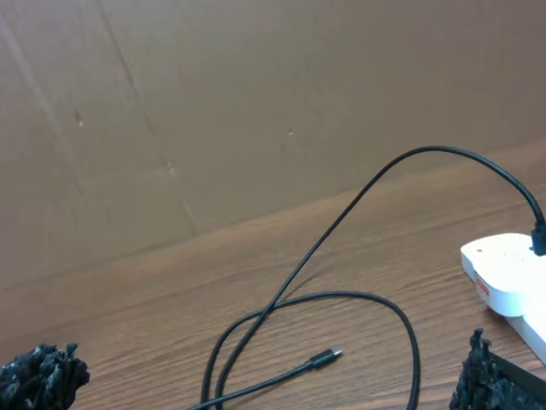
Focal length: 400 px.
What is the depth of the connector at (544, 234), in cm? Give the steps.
True size ≈ 2.3 cm
Edges: (544, 222), (544, 255)
Apparent size = 255 - 222 = 33 px
Depth = focal length · true size / apparent size = 400 · 2.3 / 33 = 27.9 cm
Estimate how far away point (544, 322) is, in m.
0.27
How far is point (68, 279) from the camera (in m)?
0.67
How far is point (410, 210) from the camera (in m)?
0.51
